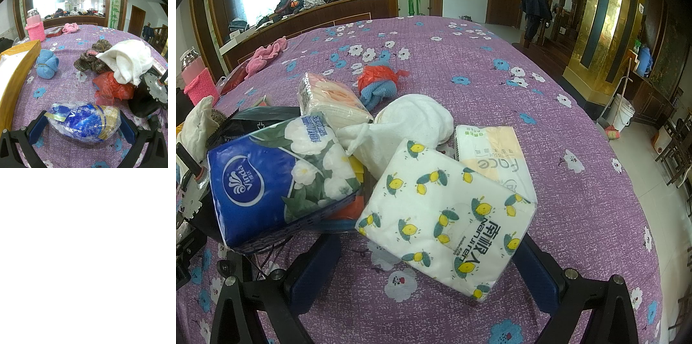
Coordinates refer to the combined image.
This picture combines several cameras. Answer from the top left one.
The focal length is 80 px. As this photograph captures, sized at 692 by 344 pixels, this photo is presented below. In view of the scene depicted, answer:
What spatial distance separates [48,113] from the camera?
0.284 ft

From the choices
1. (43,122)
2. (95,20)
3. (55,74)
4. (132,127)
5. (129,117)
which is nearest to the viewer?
(132,127)

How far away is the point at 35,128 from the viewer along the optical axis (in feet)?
0.213

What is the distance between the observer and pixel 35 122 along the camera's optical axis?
72 millimetres

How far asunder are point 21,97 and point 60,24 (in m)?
1.131

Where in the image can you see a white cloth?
[129, 60]

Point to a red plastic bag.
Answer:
[112, 89]

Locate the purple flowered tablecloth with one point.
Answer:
(68, 84)

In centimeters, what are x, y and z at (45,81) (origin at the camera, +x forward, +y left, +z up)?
(15.7, 8.0, 0.6)

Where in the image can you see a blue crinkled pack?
(85, 122)

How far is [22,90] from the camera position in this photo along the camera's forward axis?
142 millimetres

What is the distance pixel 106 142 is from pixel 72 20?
1196mm

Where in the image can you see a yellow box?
(10, 80)

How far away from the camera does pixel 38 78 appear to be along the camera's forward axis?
0.163m

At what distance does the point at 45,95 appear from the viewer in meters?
0.136

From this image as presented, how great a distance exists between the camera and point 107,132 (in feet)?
0.228

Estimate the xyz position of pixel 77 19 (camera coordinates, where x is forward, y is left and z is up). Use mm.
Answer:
(812, 74, 854)

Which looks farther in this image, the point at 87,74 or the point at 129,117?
the point at 87,74

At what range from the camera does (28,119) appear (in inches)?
4.14

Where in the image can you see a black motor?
(149, 95)

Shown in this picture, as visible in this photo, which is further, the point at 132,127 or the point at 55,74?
the point at 55,74

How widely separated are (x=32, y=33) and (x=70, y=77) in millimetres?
302

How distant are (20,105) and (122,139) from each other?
19.2cm
